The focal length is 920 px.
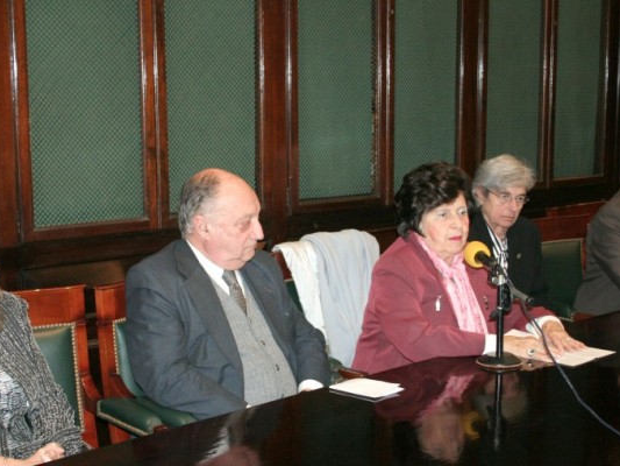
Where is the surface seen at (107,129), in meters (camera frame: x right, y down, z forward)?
(-0.81, -0.41, 3.70)

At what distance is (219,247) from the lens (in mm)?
2930

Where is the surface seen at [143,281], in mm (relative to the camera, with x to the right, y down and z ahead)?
(-510, 148, 2828)

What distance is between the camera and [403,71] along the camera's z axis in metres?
4.86

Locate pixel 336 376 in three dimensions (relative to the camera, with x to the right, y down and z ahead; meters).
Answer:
(0.09, 0.50, 3.23)

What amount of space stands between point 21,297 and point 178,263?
48cm

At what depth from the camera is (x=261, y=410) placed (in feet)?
7.54

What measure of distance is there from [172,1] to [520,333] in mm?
1968

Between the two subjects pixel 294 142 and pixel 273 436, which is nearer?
pixel 273 436

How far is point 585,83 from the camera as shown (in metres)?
6.01

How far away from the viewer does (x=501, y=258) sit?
399 centimetres

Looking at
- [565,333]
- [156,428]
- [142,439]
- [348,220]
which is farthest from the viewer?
[348,220]

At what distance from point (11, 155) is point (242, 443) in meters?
1.82

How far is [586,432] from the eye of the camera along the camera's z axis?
2129mm

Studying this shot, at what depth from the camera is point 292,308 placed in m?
3.21

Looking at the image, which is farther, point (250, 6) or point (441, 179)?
point (250, 6)

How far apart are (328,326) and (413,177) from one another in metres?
0.67

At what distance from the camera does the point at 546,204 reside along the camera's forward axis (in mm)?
5735

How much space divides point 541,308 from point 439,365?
33.5 inches

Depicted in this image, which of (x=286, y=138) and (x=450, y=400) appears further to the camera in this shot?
(x=286, y=138)

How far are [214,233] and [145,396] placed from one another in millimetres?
554

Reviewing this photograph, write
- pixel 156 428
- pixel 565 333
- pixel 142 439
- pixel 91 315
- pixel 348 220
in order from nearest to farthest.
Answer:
1. pixel 142 439
2. pixel 156 428
3. pixel 565 333
4. pixel 91 315
5. pixel 348 220

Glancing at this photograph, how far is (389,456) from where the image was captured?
77.7 inches
